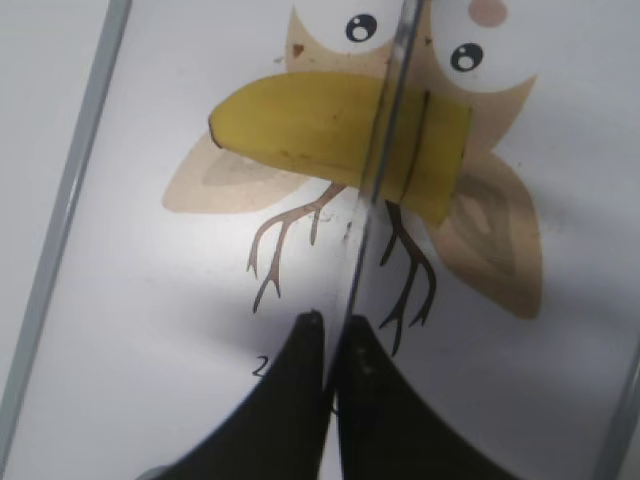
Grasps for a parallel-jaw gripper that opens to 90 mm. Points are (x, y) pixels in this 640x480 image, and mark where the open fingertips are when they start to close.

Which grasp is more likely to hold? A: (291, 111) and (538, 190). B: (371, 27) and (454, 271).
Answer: B

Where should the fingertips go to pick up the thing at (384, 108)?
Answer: [[311, 213], [365, 53]]

